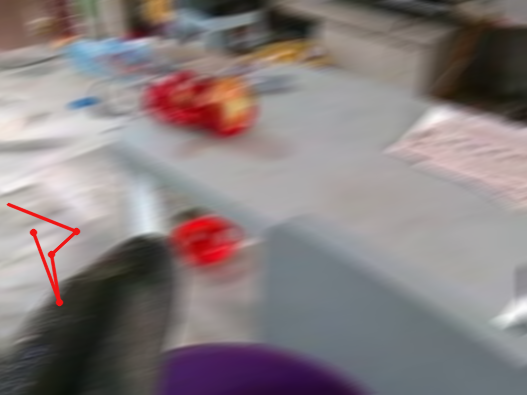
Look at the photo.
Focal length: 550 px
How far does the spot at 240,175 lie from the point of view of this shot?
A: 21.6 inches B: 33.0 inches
B: 33.0 inches
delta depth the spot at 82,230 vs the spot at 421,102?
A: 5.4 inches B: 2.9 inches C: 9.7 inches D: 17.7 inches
D: 17.7 inches
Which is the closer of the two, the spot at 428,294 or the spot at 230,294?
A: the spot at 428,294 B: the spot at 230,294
A: the spot at 428,294
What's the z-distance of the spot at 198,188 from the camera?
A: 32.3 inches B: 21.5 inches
A: 32.3 inches
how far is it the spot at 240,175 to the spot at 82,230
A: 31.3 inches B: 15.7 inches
A: 31.3 inches
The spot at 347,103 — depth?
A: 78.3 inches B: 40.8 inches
B: 40.8 inches
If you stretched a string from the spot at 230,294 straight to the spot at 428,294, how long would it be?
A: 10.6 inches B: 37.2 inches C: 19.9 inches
B: 37.2 inches
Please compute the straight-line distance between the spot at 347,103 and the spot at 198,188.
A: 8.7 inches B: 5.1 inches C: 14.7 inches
C: 14.7 inches
